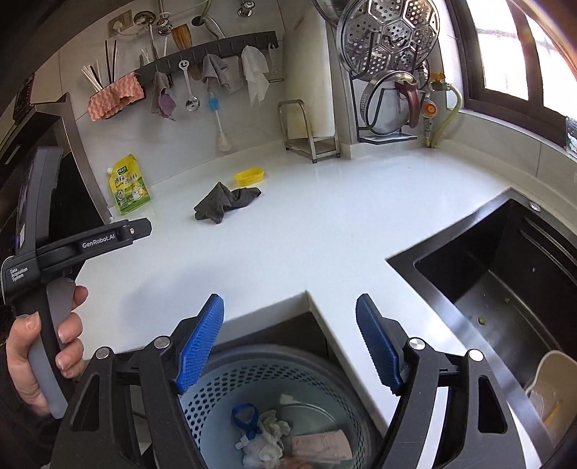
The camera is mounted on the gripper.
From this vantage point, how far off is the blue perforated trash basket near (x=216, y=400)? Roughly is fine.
27 centimetres
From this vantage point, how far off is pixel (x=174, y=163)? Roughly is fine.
61 centimetres
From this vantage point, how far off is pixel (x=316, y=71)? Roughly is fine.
38 centimetres
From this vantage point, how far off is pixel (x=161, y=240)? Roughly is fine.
37 centimetres
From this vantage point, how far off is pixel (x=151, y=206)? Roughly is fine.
55 centimetres
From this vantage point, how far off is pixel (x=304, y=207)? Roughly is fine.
36 centimetres
